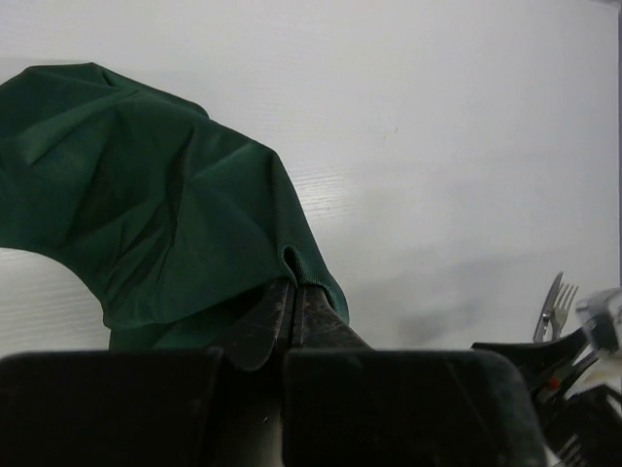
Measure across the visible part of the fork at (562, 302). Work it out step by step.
Real span ≈ 8.1 cm
Opposite edges: (552, 334), (569, 285)
Apparent span = √((569 − 552)² + (334 − 285)²) = 52 px
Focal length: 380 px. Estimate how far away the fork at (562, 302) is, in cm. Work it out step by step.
Depth = focal length × real span / apparent span = 380 × 8.1 / 52 = 59.2 cm
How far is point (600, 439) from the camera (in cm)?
26.8
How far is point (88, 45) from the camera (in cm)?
28.7
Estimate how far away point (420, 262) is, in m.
0.443
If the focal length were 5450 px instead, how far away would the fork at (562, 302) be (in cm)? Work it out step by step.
Depth = focal length × real span / apparent span = 5450 × 8.1 / 52 = 848.9 cm
